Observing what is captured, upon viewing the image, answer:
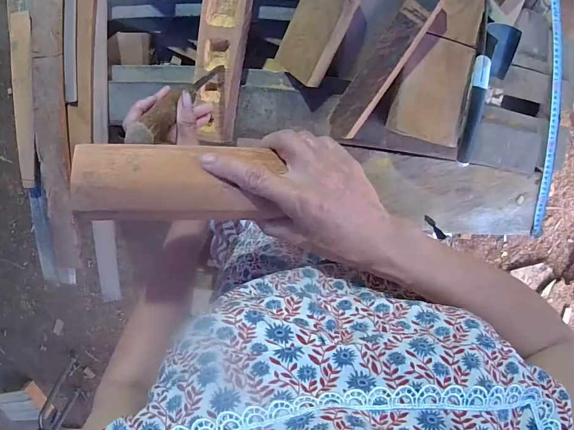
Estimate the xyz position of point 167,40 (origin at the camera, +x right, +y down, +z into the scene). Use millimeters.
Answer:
(-180, -275, 536)

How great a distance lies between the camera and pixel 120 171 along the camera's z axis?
248mm

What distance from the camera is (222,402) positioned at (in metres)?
0.17

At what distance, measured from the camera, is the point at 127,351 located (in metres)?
0.34

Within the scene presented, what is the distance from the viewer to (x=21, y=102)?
1.585 feet

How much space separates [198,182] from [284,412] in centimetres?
16.6

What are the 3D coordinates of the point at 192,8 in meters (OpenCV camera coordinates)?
(-0.128, -0.301, 0.484)

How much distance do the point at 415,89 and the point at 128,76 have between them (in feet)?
1.35

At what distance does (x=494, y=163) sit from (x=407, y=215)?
173 mm

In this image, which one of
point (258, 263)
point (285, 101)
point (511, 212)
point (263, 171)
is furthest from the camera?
point (511, 212)

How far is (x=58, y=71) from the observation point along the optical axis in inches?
19.05

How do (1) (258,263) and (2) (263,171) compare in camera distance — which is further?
(1) (258,263)

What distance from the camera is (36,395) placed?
1516 millimetres

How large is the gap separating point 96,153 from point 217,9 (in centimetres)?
33.5

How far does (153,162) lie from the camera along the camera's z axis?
0.853 feet

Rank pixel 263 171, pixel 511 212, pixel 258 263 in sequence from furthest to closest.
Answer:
1. pixel 511 212
2. pixel 258 263
3. pixel 263 171

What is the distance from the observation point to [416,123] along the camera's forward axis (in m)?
0.48

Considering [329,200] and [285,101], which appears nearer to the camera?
[329,200]

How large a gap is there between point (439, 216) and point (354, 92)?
9.94 inches

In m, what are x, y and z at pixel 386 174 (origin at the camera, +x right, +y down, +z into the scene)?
(0.152, -0.061, 0.570)

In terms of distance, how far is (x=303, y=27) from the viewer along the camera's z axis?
0.47 m

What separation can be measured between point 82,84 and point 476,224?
0.67 meters
